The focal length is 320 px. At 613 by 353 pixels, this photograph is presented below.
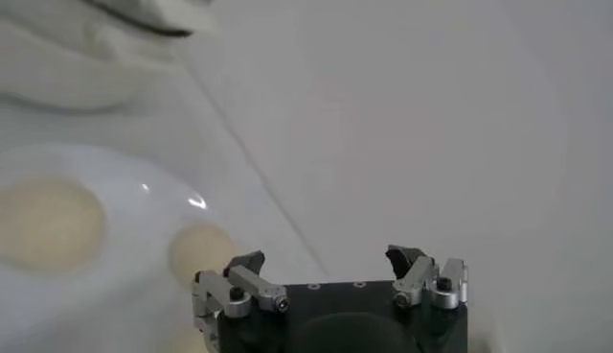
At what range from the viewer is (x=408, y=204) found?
566 millimetres

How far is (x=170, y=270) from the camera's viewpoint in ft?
1.163

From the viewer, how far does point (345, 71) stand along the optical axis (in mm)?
552

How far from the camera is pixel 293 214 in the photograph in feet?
2.121

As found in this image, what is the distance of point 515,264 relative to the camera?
0.528 m

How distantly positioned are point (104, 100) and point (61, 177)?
136 mm

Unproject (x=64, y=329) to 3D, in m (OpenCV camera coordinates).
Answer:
(-0.194, 0.117, 0.248)

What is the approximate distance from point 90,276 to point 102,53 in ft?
0.686

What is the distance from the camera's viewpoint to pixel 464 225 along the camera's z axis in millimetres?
542

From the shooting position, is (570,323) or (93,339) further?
(570,323)

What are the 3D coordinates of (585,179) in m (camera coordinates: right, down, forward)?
(0.422, -0.004, 0.476)

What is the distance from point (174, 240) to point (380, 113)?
0.383 metres

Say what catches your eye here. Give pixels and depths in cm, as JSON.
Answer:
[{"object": "plate", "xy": [143, 193], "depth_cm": 37.8}]

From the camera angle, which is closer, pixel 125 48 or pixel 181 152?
pixel 125 48

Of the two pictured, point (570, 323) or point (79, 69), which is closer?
point (79, 69)

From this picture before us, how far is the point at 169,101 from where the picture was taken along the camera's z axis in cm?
55.1

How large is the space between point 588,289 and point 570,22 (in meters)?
0.409

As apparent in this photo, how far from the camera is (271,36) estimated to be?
1.906 feet
